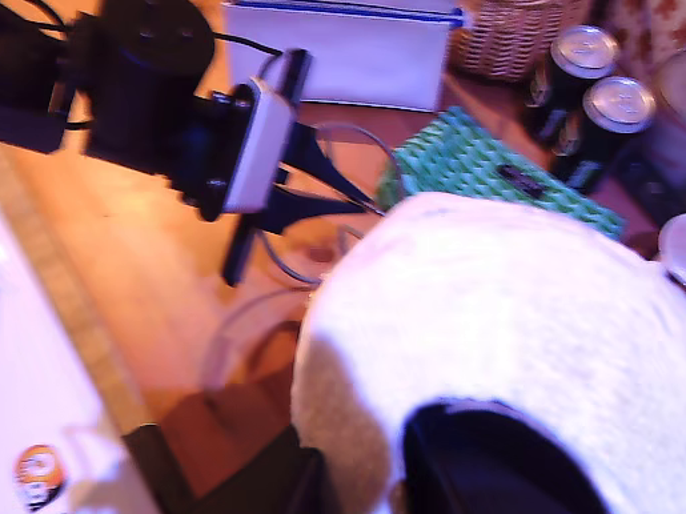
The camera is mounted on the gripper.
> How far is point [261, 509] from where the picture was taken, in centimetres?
8.1
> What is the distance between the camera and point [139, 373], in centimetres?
52.5
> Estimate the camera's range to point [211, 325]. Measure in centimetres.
54.8
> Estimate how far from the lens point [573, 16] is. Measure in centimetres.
62.2
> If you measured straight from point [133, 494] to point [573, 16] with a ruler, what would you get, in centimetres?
60.6
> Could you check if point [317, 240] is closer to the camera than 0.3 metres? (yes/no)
No
